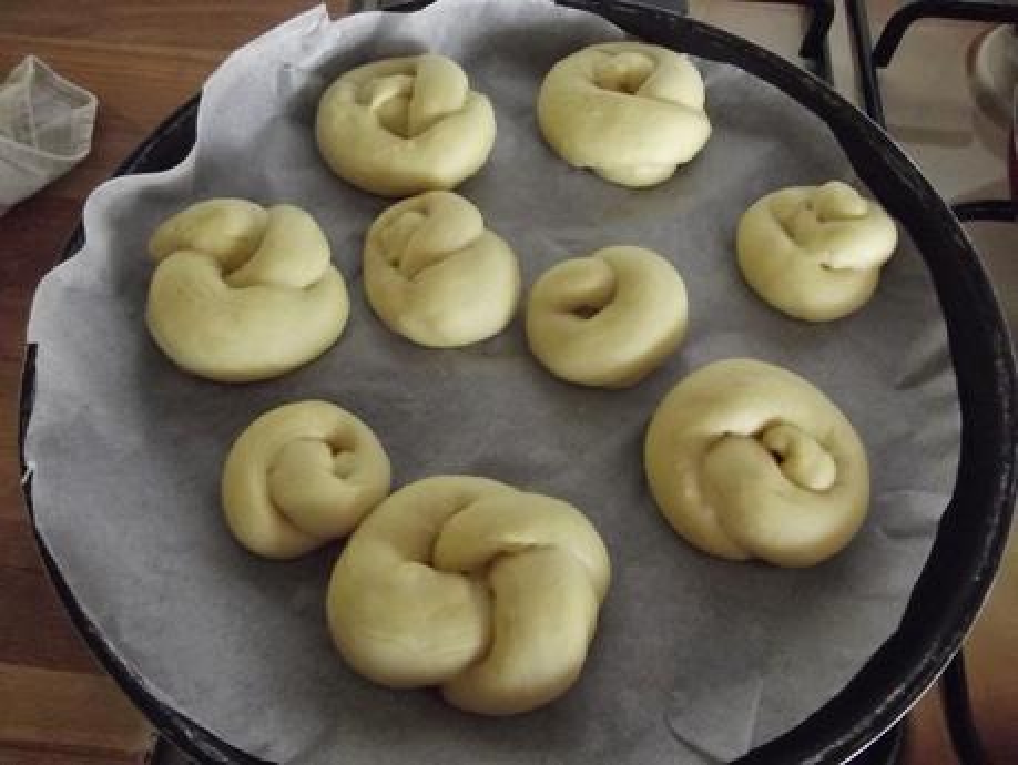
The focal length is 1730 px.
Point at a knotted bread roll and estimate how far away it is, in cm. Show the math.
Position in the image: (471, 593)
Edges: (329, 590), (604, 595)
Span in the image = sqrt((604 - 329)^2 + (595 - 590)^2) = 275 px
True span: about 9.5 cm
Distance from the camera = focal length * true span / span in the image = 1730 * 9.5 / 275 = 59.8 cm
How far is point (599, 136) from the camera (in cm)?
73.1
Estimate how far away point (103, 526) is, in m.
0.633
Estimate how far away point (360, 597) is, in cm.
60.0
